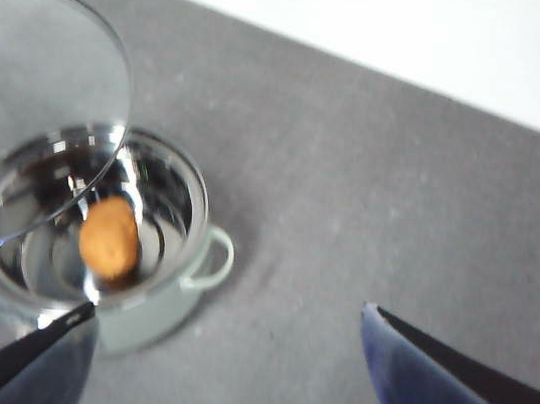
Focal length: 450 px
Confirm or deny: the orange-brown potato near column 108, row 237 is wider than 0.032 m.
yes
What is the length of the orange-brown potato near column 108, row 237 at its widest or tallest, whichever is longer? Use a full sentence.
Lengthwise, the orange-brown potato near column 108, row 237 comes in at around 0.099 m.
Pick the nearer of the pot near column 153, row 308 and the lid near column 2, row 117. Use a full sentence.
Of the lid near column 2, row 117 and the pot near column 153, row 308, the one nearer the lens is the pot.
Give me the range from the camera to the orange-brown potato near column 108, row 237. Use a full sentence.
Looking through the camera, the orange-brown potato near column 108, row 237 is about 0.475 m away.
